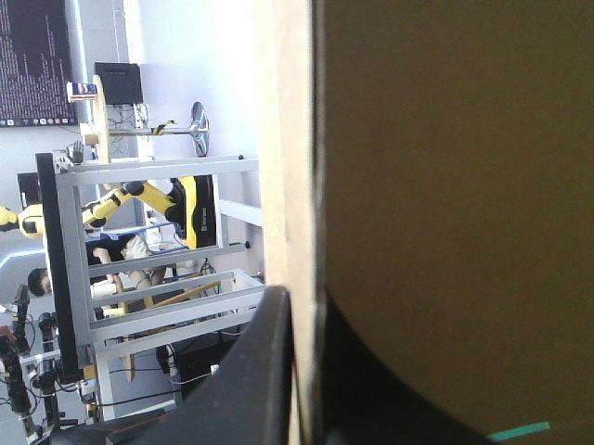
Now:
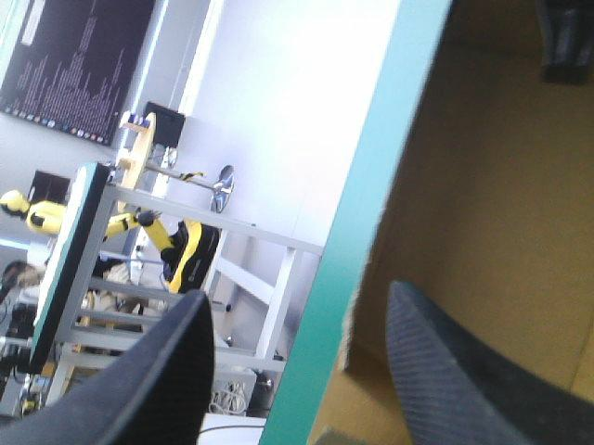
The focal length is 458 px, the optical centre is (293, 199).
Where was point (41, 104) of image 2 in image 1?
out of view
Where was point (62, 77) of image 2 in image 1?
[0, 69]
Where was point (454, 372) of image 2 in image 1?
on the gripper
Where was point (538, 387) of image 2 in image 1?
on the gripper
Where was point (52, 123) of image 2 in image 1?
[11, 121]
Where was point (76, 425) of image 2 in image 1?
on the gripper
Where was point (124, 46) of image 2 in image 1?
[47, 12]
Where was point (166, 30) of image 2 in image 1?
out of view
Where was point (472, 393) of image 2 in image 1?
on the gripper
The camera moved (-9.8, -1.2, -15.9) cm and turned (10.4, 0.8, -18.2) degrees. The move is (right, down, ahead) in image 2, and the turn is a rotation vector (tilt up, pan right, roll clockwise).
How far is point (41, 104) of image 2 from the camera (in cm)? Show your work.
In image 1: out of view, so can't triangulate
Depth by eye ≈ 482.9 cm
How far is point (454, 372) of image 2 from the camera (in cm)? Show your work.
In image 1: it moves with the camera, so can't triangulate
Depth by eye ≈ 7.8 cm
